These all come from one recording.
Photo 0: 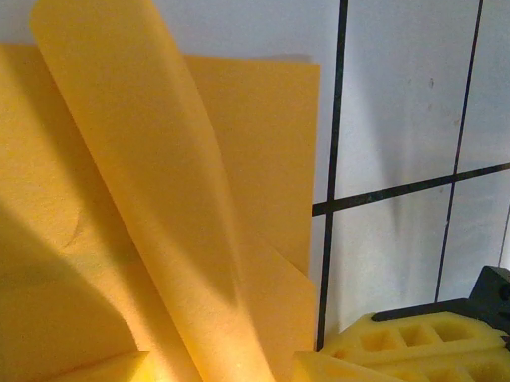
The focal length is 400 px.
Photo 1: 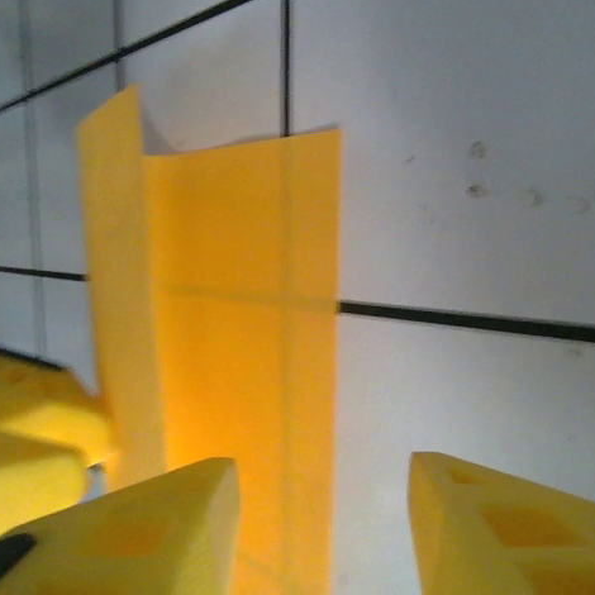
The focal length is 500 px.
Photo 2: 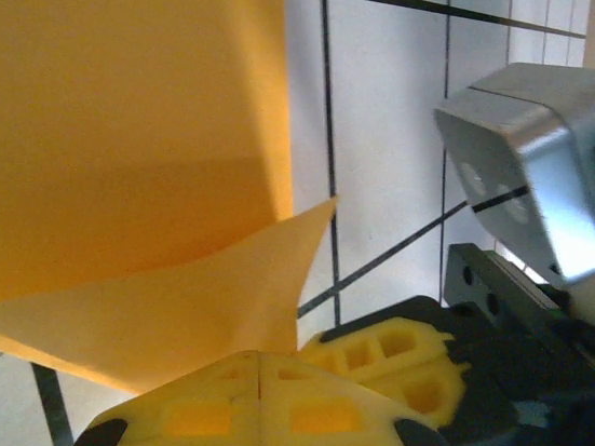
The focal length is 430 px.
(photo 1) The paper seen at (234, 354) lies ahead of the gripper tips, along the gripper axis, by 0.086 m.
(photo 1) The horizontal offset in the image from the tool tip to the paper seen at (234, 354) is 0.030 m to the left.
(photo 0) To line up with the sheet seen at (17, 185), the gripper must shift left.
